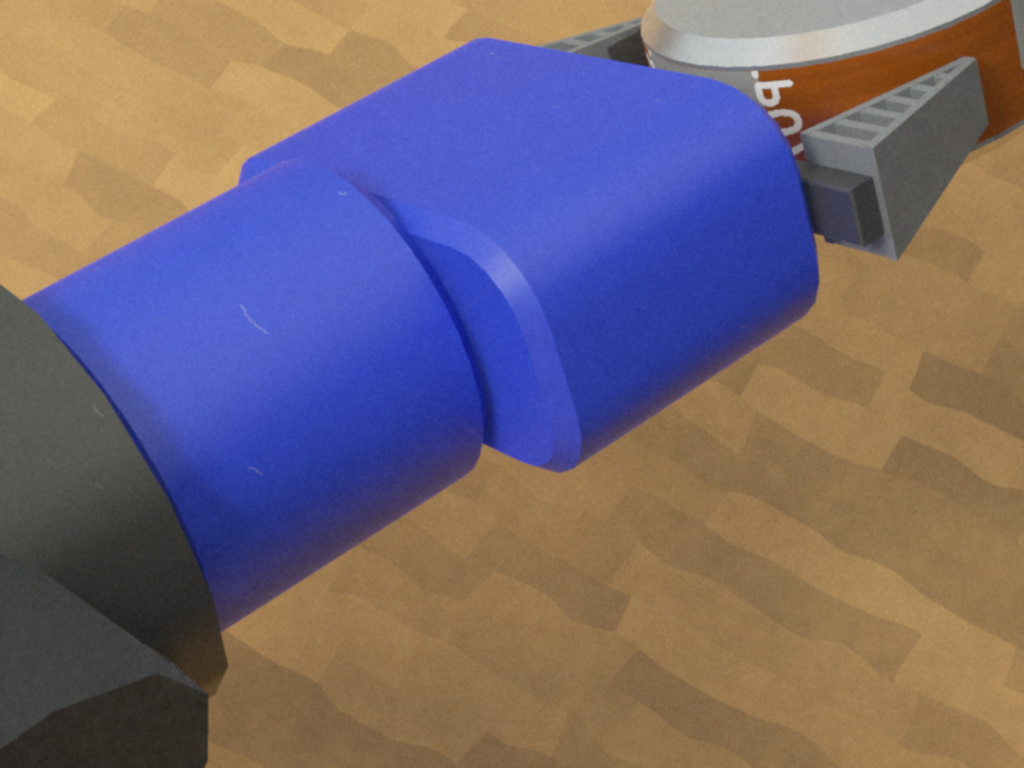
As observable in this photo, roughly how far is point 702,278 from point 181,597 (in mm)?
103

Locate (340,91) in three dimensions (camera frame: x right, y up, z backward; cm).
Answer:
(-5.0, 8.6, -59.4)

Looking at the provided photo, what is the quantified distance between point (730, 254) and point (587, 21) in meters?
0.273

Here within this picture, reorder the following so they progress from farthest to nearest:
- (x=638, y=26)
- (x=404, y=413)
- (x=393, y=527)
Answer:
1. (x=393, y=527)
2. (x=638, y=26)
3. (x=404, y=413)

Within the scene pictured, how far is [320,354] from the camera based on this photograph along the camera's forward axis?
328mm

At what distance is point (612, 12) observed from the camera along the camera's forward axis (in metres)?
0.605

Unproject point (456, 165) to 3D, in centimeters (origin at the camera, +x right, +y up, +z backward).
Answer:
(-1.0, 3.8, -35.4)

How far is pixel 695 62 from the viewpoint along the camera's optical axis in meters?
0.396

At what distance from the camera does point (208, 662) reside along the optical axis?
0.323 meters

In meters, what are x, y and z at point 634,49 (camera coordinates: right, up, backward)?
(0.027, 0.073, -0.442)

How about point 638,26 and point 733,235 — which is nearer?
point 733,235

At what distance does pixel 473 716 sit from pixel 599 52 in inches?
6.84

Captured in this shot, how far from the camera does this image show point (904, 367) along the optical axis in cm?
55.1

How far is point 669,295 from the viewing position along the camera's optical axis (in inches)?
13.36

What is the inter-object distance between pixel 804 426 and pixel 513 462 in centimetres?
7.9

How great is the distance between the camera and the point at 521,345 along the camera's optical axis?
33.0 cm

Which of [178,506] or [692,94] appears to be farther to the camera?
[692,94]

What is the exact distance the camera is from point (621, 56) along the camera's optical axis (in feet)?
1.445

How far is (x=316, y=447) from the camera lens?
32.8cm

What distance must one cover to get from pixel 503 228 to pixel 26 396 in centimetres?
8.1

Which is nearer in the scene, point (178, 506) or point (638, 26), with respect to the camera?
point (178, 506)

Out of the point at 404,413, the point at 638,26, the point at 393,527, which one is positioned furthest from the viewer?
the point at 393,527
